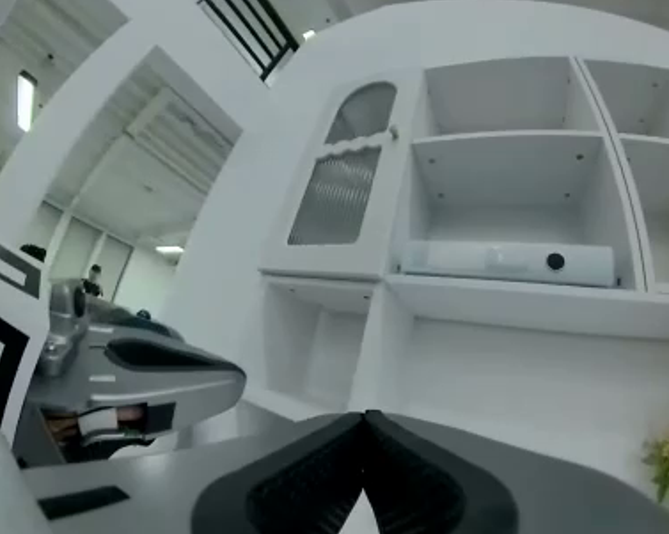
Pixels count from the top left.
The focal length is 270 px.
<question>how far is the point at x=155, y=293 from the point at x=511, y=61 in real life</question>
<answer>around 6.67 m</answer>
<question>how far is the point at x=123, y=238 from the point at x=538, y=103 in real life</question>
<answer>around 7.20 m</answer>
<question>how far is the point at x=203, y=125 from the point at x=480, y=213 in real life</question>
<answer>around 2.14 m</answer>
<question>How far off is the point at x=203, y=125 from whoever took this picture?</question>
<answer>around 1.92 m</answer>
<question>What's the camera depth reading for the point at x=511, y=61?</question>
<answer>around 0.51 m</answer>
<question>Checking: how far is the point at x=123, y=238 from my camera right now?</question>
<answer>around 5.37 m</answer>
<question>Give the depth of the point at x=141, y=144 relative to the camera.</question>
<answer>around 2.28 m</answer>
